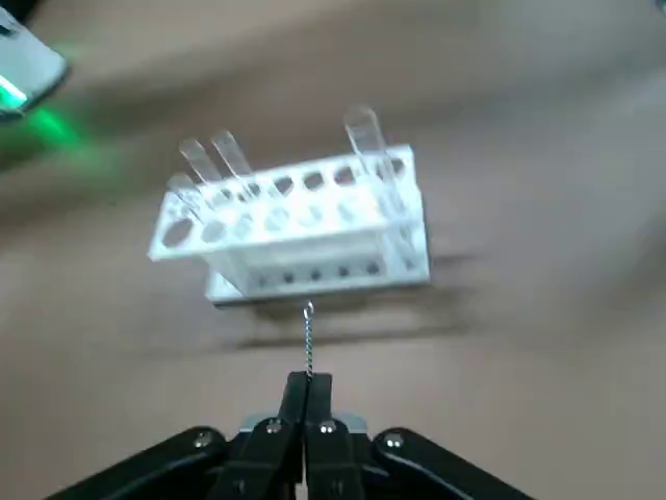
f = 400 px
Farther one, the point at (621, 383) or the point at (154, 36)? the point at (154, 36)
Farther one, the point at (489, 323) or the point at (250, 304)? the point at (250, 304)
Distance, the point at (551, 349) to the point at (489, 323) in cm? Roughly is fine. 5 cm
Quick check: how far is the point at (637, 311) from the point at (154, 36) in cm? Roughly is fine. 89 cm
Find the distance between the point at (551, 349) and the camera. [cm] Roughly is fine. 30 cm
The point at (621, 383) to the point at (250, 304), how far in cm? Roughly is fine. 31 cm
